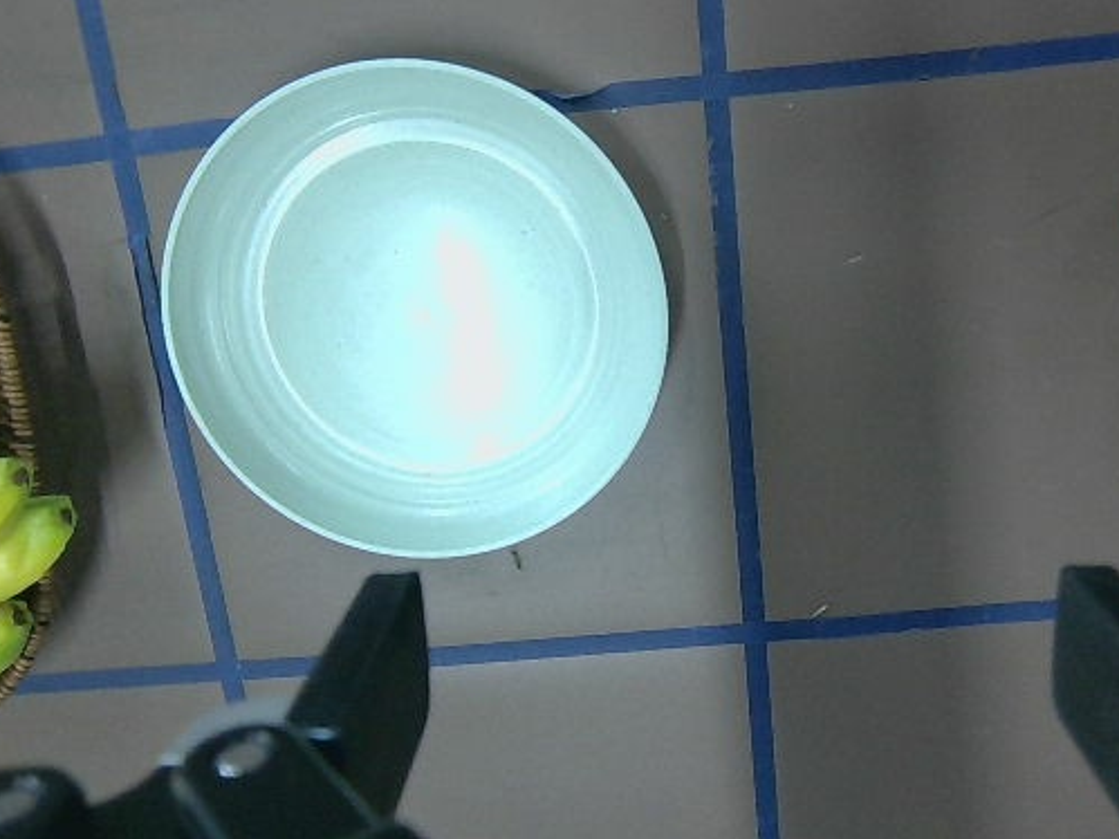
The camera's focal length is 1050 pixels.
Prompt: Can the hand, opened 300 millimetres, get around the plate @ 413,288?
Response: yes

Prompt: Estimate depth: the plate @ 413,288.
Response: 423 millimetres

